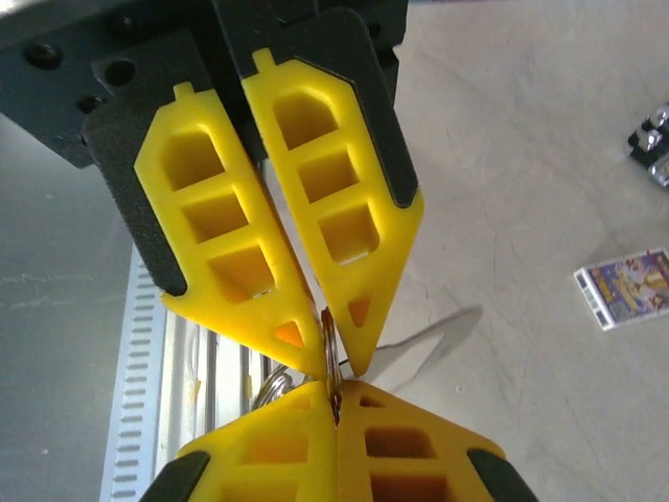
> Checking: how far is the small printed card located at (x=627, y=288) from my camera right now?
0.377 metres
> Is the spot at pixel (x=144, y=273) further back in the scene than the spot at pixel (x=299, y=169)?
yes
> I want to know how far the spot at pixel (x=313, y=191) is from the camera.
0.082 metres
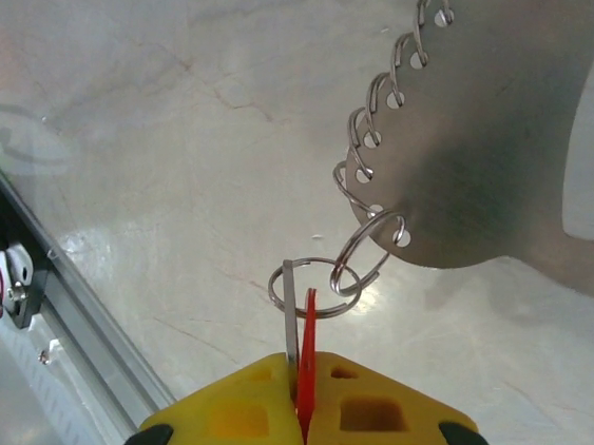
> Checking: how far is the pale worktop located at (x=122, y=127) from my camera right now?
0.210 metres
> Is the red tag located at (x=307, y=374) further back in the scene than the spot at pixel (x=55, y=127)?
no
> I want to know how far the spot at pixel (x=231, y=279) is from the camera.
0.179 metres
